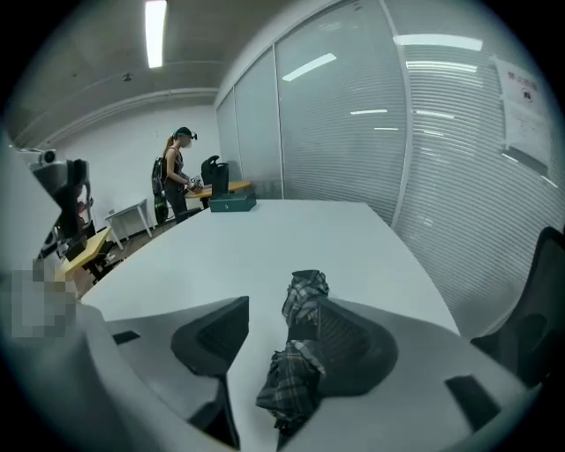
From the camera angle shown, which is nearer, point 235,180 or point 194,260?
point 194,260

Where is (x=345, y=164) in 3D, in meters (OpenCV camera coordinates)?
(0.414, -0.426, 0.793)

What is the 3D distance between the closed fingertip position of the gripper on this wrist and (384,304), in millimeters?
231

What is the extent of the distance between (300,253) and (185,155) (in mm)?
3101

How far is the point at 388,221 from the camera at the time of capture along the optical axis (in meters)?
0.687

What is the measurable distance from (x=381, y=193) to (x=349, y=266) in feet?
2.134

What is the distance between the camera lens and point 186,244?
0.426m

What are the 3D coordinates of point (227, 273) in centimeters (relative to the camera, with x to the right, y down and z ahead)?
(-13.1, 10.4, 29.3)

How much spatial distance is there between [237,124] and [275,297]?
2.274m

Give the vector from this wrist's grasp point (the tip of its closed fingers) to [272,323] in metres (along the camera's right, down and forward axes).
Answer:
(-0.010, 0.098, 0.080)

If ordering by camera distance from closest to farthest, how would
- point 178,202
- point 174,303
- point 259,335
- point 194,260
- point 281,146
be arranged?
1. point 259,335
2. point 174,303
3. point 194,260
4. point 281,146
5. point 178,202

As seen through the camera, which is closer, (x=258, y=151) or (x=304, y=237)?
(x=304, y=237)

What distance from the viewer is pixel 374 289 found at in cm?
22.8

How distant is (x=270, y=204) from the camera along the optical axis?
2.450 ft

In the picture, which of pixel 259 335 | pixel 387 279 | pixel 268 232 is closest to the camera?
pixel 259 335

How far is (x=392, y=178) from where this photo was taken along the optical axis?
0.600 meters

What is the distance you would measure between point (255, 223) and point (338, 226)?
1.052 ft

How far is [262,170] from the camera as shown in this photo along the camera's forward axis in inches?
60.89

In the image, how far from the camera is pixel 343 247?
35.8 cm

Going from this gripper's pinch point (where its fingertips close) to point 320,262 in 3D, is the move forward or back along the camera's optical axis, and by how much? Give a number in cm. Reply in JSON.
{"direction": "forward", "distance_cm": 20.6}

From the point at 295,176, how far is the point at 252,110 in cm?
105.0

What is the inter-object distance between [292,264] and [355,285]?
0.147m

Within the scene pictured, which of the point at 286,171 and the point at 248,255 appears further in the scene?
the point at 286,171

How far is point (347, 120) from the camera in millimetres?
655

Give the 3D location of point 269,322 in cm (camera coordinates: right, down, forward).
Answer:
(-2.2, 15.0, 18.8)

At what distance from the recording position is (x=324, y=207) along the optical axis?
65.2 cm

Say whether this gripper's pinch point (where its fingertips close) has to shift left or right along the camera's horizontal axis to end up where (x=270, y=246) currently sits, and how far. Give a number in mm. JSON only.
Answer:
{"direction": "left", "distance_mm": 30}
